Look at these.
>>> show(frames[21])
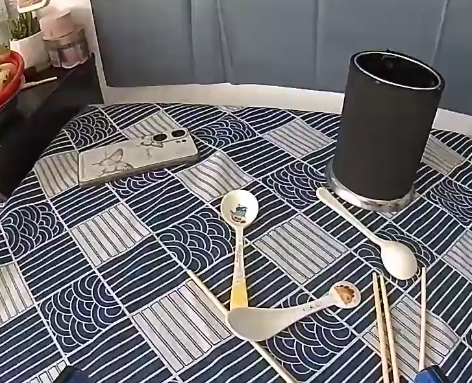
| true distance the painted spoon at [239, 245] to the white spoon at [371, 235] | 14.6 cm |
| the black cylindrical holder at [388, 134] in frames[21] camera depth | 40.0 cm |
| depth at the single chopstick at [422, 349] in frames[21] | 31.7 cm |
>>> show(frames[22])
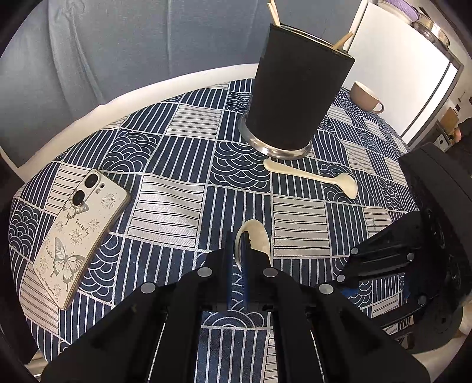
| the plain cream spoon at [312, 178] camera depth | 23.1 cm |
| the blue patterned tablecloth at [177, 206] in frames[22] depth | 18.1 cm |
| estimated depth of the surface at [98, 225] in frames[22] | 14.6 cm |
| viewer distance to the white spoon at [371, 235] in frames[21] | 42.0 cm |
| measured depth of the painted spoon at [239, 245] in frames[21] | 40.3 cm |
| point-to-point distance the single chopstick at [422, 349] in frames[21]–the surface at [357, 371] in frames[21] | 6.9 cm |
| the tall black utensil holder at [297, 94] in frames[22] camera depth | 16.5 cm |
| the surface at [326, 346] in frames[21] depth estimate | 32.8 cm |
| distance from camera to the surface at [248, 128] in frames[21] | 59.1 cm |
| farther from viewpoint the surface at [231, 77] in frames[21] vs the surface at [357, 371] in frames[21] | the surface at [231, 77] in frames[21] |
